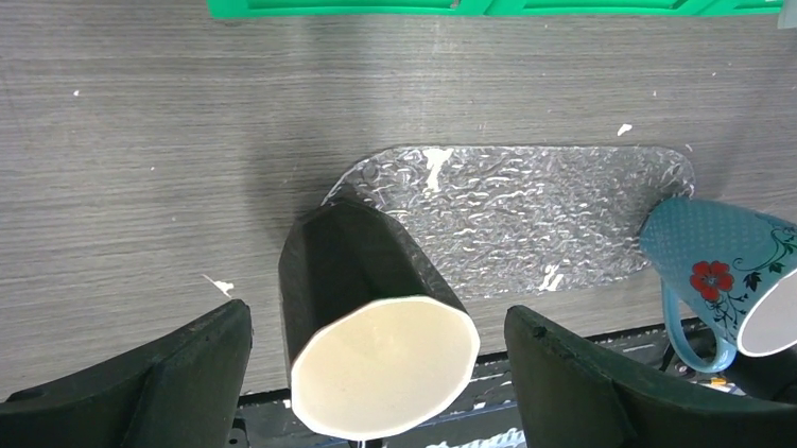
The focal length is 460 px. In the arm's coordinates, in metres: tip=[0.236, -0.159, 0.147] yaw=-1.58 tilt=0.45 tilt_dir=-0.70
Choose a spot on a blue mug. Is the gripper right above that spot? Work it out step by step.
Blue mug: at (742, 263)
Spot straight below the gripper: (309, 170)
Gap right in the image: about 0.240 m
Gap up in the image: about -0.051 m
Image right, in the arm's axes = (cos(yaw), sin(yaw)) = (cos(-1.58), sin(-1.58)) = (-0.009, -1.000)
Image up, in the arm's axes = (-sin(yaw), cos(yaw)) = (1.000, -0.009)
Move = gap right * image right + gap up * image up = 0.240 * (-0.009, -1.000) + (-0.051) * (1.000, -0.009) = (-0.053, -0.240) m
New position = tip + move = (0.236, -0.159) + (-0.053, -0.240) = (0.183, -0.399) m
Distance to move = sqrt((-0.053)^2 + (-0.240)^2) = 0.246 m
Lined up (within 0.02 m)? 0.246 >= 0.02, so no
